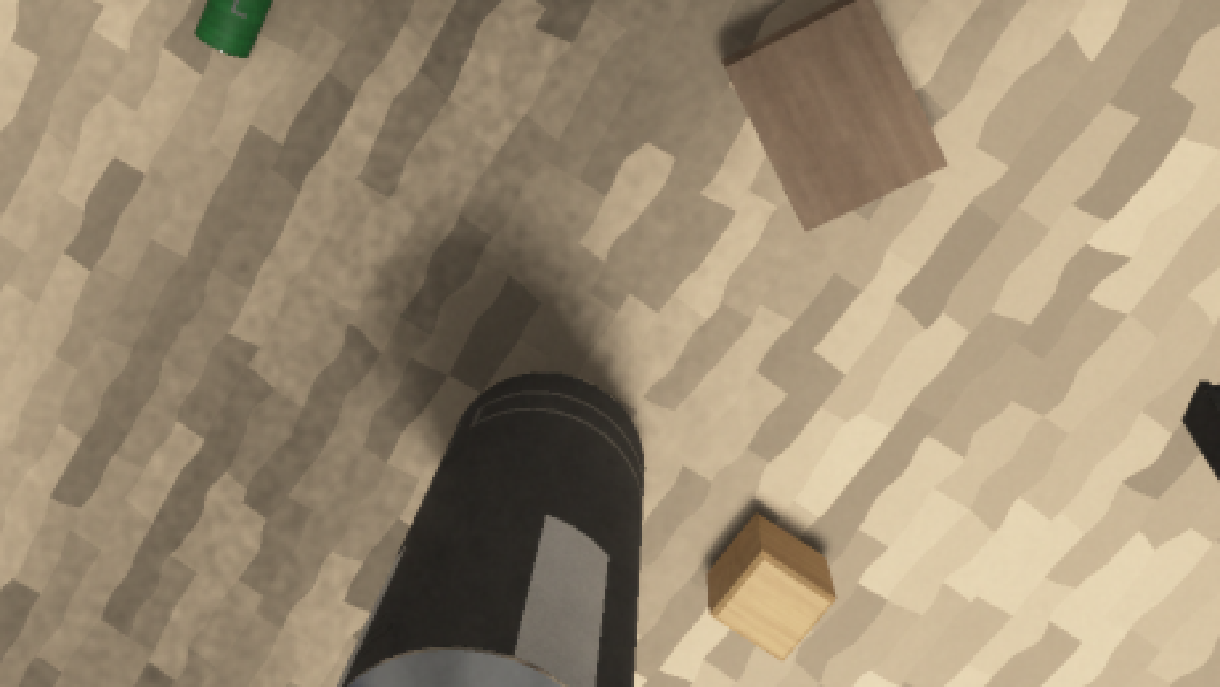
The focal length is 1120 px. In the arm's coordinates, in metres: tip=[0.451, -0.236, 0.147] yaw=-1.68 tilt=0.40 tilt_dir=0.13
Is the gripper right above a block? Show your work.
Block: pixel (834, 110)
Where the gripper would land: (632, 110)
Gap right in the picture ≈ 0.046 m
Gap up in the picture ≈ 0.003 m
Picture right, in the arm's axes = (cos(yaw), sin(yaw)) = (cos(-1.68), sin(-1.68)) = (-0.109, -0.994)
Picture up, in the arm's axes = (-sin(yaw), cos(yaw)) = (0.994, -0.109)
Move = gap right * picture right + gap up * picture up = 0.046 * (-0.109, -0.994) + 0.003 * (0.994, -0.109) = (-0.002, -0.046) m
New position = tip + move = (0.451, -0.236) + (-0.002, -0.046) = (0.449, -0.282) m
Length of the move = sqrt((-0.002)^2 + (-0.046)^2) = 0.046 m
Lined up (within 0.02 m)? 0.046 >= 0.02, so no
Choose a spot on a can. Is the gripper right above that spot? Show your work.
Can: pixel (505, 603)
Where the gripper would land: (632, 110)
Gap right in the picture ≈ -0.016 m
Gap up in the picture ≈ -0.070 m
Picture right, in the arm's axes = (cos(yaw), sin(yaw)) = (cos(-1.68), sin(-1.68)) = (-0.109, -0.994)
Picture up, in the arm's axes = (-sin(yaw), cos(yaw)) = (0.994, -0.109)
Move = gap right * picture right + gap up * picture up = -0.016 * (-0.109, -0.994) + (-0.070) * (0.994, -0.109) = (-0.068, 0.024) m
New position = tip + move = (0.451, -0.236) + (-0.068, 0.024) = (0.383, -0.212) m
Length of the move = sqrt((-0.068)^2 + 0.024^2) = 0.072 m
Lined up (within 0.02 m)? 0.072 >= 0.02, so no
